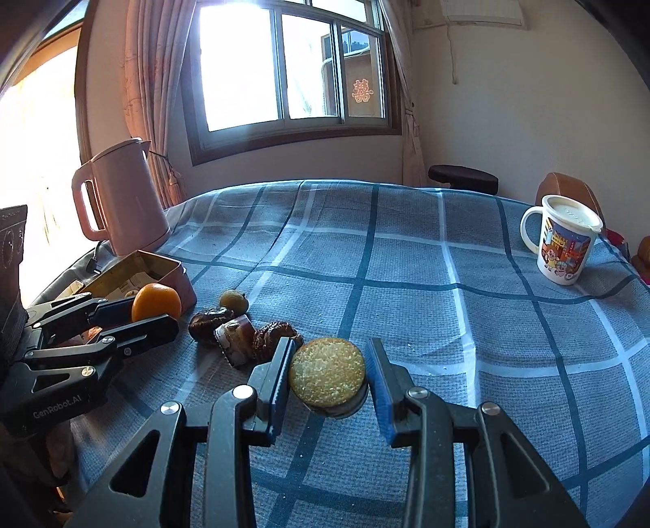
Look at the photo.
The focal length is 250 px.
- Depth of the kettle at (122, 199) minus depth of the spot at pixel (163, 331)?
- approx. 20.6 cm
- the camera and the spot at pixel (148, 402) more than 6 cm apart? Yes or no?
- yes
- The spot at pixel (292, 413): how much farther than the round biscuit at (327, 374)?
- approx. 5.0 cm
